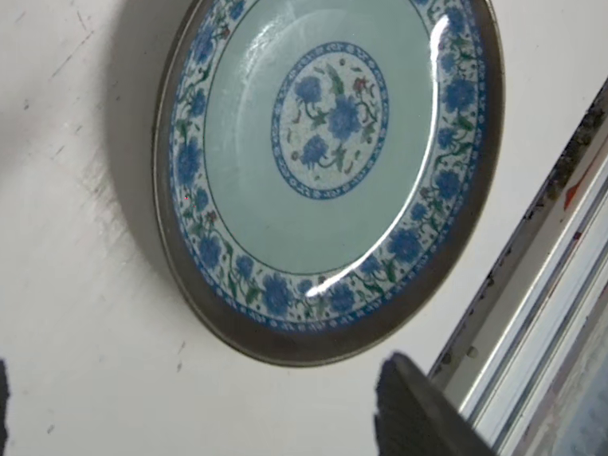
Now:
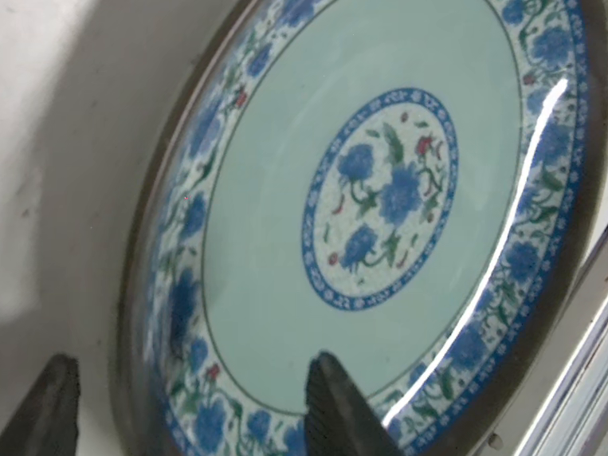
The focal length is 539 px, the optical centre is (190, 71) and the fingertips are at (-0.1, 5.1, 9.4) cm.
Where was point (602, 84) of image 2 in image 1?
[492, 48]
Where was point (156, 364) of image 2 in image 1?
[174, 189]
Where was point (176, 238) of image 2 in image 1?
[186, 113]
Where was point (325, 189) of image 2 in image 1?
[286, 104]
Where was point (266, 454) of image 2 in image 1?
[250, 287]
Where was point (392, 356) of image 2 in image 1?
[346, 243]
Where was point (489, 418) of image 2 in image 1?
[424, 300]
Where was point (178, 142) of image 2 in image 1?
[184, 44]
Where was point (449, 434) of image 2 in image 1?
[391, 306]
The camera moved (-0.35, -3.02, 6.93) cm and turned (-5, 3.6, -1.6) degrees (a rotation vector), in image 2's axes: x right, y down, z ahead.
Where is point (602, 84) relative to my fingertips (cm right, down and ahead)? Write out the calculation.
Match in image 1: (492, 48)
Lens distortion: small
With the camera's turn undone = (492, 48) rotated by (5, -3.6, 1.6) degrees = (452, 10)
Disparity in x = 452 - 602 = -150 px
Pixels from centre = 452 - 190 = 262 px
Depth = (focal length × move right - pixels from centre × move ahead) / disparity = (539 × (-0.35) - 262 × 6.93) / (-150) = (-188.65 - 1815.66) / (-150) = -2004.31 / (-150) = 13.4 cm
Right of the camera = (x - centre x) × depth / focal length = (602 - 190) × 13.4 / 539 = 10.2 cm
Down from the camera = (y - centre y) × depth / focal length = (84 - 71) × 13.4 / 539 = 0.3 cm
From the fingertips = (right, down, depth) - fingertips = (10.2, 0.3, 13.4) - (-0.1, 5.1, 9.4) = (10.3, -4.8, 4.0) cm
Between the fingers? no
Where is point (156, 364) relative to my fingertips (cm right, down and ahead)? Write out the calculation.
Match in image 1: (174, 189)
Lens distortion: small
With the camera's turn undone = (174, 189) rotated by (5, -3.6, 1.6) degrees = (138, 140)
Disparity in y = 140 - 364 = -224 px
Pixels from centre = 140 - 71 = 69 px
Depth = (focal length × move down - pixels from centre × move ahead) / disparity = (539 × (-3.02) - 69 × 6.93) / (-224) = (-1627.78 - 478.17) / (-224) = -2105.95 / (-224) = 9.4 cm
Right of the camera ≈ -0.6 cm
Down from the camera ≈ 4.8 cm
From the fingertips = (right, down, depth) - fingertips = (-0.6, 4.8, 9.4) - (-0.1, 5.1, 9.4) = (-0.5, -0.3, 0.0) cm
Between the fingers? yes
